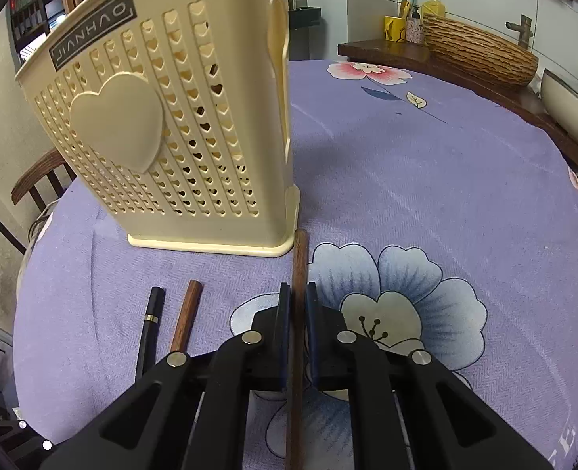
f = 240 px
Input: Note to self: check how much farther point (416, 225) is from the camera than point (302, 314). Answer in inches.
Output: ~1.1 inches
Input: Point (324, 78) is how far from the camera (inches)?
Output: ~12.4 inches
Input: What's the z-distance of point (211, 167) from the camera (inches)?
Output: ~3.8 inches
